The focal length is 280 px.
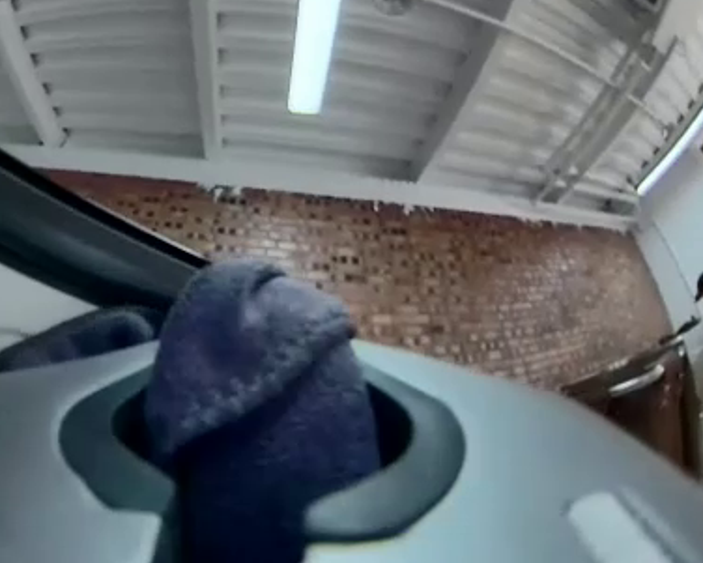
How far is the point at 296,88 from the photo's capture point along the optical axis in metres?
1.164

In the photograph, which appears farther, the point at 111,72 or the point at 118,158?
the point at 118,158

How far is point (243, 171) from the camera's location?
1.815 m

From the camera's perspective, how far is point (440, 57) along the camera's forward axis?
1499 millimetres

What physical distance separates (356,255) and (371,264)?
0.109 metres

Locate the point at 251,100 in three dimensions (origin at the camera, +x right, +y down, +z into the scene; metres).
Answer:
(-0.625, -1.210, 1.537)

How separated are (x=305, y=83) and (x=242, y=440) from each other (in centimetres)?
147.1

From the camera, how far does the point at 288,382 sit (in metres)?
0.079

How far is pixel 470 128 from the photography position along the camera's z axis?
2019mm

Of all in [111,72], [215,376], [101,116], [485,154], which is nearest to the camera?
[215,376]

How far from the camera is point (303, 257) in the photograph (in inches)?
66.12

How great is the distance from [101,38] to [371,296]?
7.787ft

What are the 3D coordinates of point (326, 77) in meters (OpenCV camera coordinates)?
(-0.070, -0.976, 1.143)

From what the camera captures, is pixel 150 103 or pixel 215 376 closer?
pixel 215 376

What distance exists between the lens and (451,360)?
68.75 inches

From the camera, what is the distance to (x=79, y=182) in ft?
4.241

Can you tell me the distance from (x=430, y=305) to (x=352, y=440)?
72.05 inches

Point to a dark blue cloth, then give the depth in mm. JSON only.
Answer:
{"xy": [251, 380], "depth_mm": 75}
